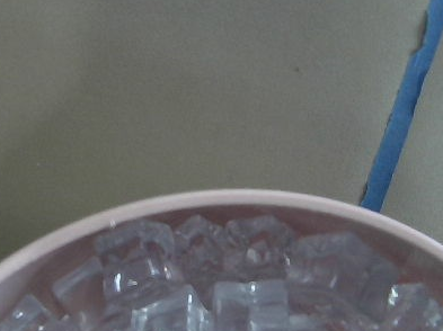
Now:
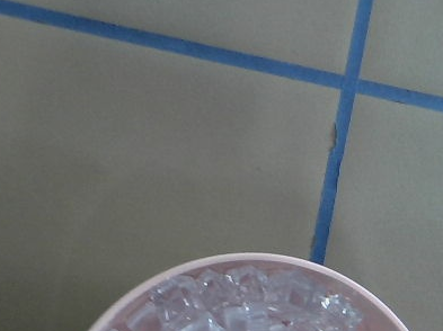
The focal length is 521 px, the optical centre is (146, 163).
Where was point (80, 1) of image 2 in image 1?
out of view
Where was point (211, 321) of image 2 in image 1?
[191, 300]
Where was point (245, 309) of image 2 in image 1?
[250, 287]
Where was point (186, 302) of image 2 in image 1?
[152, 266]
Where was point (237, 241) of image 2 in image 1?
[248, 179]
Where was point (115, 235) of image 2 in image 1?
[59, 149]
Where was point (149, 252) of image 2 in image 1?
[109, 181]
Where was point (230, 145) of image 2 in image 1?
[257, 27]
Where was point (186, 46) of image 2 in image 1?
out of view
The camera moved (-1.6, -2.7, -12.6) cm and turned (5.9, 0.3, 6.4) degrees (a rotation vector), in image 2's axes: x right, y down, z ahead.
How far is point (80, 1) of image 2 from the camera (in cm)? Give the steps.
Match in image 1: out of view, so can't triangulate
Depth by eye: about 34.5 cm
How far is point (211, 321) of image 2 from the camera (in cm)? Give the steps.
Match in image 1: (191, 300)
Lens distortion: small
Without the rotation = (191, 300) rotated by (-5.9, -0.3, -6.4) degrees = (208, 353)
Disparity in y = 353 - 321 = 32 px
Pixels from centre = 353 - 163 = 190 px
Depth = (focal length * move down - pixels from centre * move ahead) / disparity = (521 * (-2.7) - 190 * (-12.6)) / 32 = (-1406.7 - (-2394)) / 32 = 987.3 / 32 = 30.9 cm
